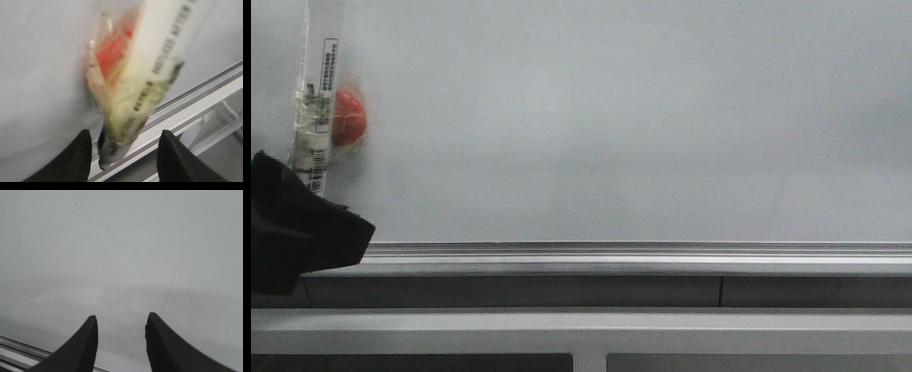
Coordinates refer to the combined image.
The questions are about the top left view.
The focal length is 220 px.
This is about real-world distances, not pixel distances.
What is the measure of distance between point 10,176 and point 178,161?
0.121 metres

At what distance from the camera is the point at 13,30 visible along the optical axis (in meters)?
0.077

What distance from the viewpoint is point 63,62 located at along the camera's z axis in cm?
9.9

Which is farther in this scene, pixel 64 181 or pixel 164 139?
pixel 164 139

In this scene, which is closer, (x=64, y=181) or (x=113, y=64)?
(x=64, y=181)

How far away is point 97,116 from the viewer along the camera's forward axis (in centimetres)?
14.8

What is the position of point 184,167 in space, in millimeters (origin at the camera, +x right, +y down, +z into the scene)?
(22, 27, 80)

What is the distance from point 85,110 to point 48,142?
3.3cm

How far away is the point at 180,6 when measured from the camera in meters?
0.087

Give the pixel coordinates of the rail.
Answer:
[192,113]

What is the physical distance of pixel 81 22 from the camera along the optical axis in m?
0.088

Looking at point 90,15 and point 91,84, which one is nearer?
point 90,15

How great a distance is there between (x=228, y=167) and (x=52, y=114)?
3.339 ft

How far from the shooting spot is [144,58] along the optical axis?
0.096 m

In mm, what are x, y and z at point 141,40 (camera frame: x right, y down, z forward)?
(9, -22, 94)

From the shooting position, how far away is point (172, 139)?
101 mm

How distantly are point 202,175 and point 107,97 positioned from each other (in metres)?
0.053

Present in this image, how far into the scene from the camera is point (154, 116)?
229 mm
